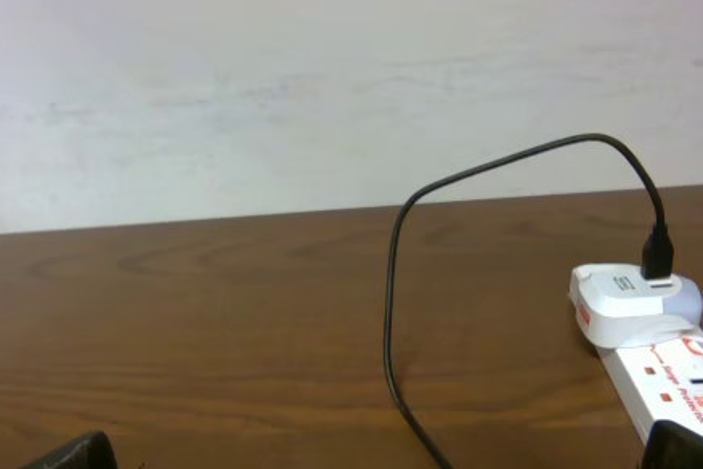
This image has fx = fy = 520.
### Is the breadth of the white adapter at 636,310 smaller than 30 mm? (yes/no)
no

